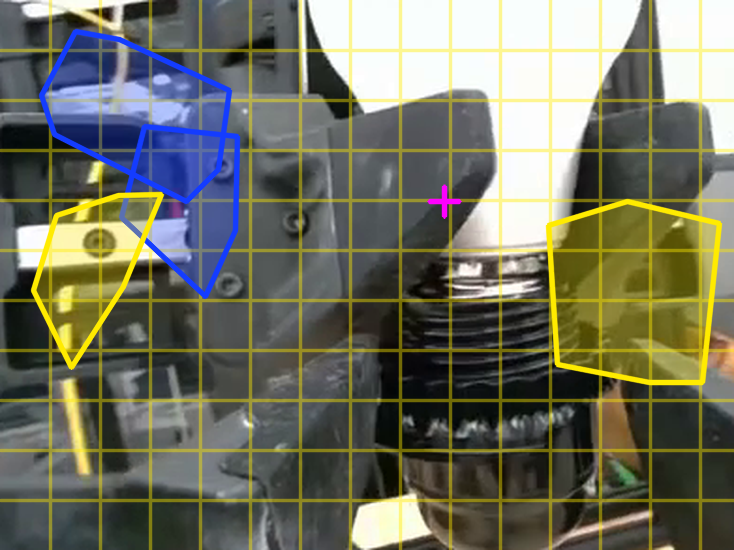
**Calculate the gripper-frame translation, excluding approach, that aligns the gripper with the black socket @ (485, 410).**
left by 0.0 cm, down by 0.5 cm

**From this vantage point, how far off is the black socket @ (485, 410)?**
10.5 cm

